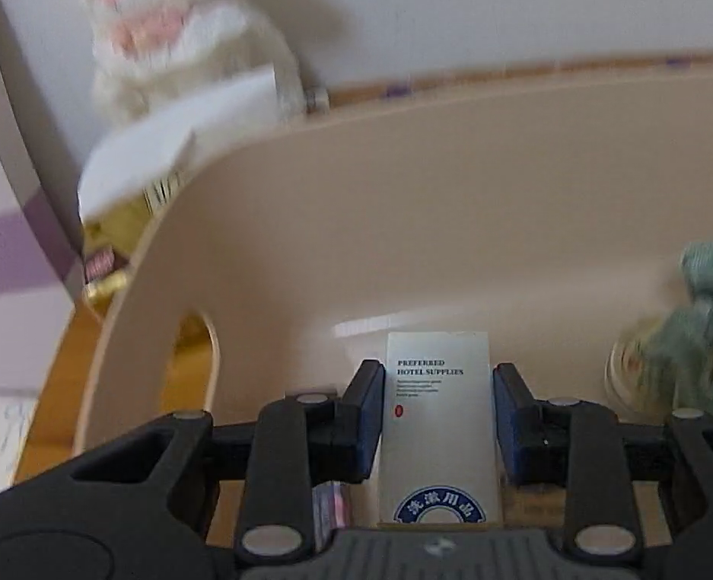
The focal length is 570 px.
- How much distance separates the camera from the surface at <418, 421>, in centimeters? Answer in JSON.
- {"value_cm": 13.6}
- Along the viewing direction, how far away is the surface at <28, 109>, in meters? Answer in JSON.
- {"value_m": 0.499}
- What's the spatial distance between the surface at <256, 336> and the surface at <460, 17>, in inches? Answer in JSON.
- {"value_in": 12.8}
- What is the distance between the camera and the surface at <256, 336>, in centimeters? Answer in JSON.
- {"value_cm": 25.3}
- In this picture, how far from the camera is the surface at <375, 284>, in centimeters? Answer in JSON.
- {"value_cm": 27.6}
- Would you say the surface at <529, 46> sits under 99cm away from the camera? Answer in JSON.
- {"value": true}
